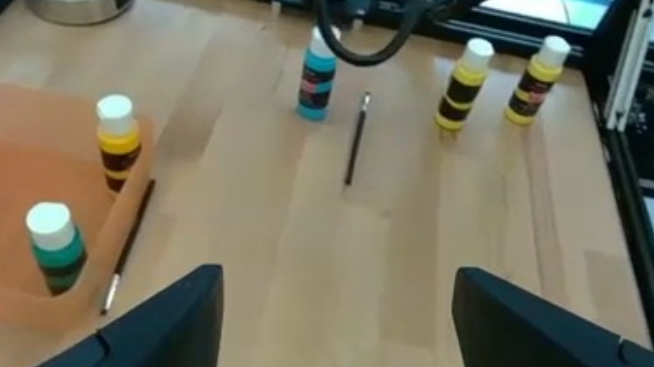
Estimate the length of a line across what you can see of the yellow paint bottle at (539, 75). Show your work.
Real span: about 10.0 cm
Edge pixels: (515, 121), (561, 38)
Span in the image = sqrt((561 - 515)^2 + (121 - 38)^2) = 95 px
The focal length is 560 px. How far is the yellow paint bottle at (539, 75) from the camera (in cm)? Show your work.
Depth = focal length * real span / span in the image = 560 * 10.0 / 95 = 58.9 cm
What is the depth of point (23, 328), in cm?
41.8
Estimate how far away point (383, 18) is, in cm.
71.9
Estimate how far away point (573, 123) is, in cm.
65.2
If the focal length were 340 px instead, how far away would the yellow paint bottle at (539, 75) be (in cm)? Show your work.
Depth = focal length * real span / span in the image = 340 * 10.0 / 95 = 35.8 cm
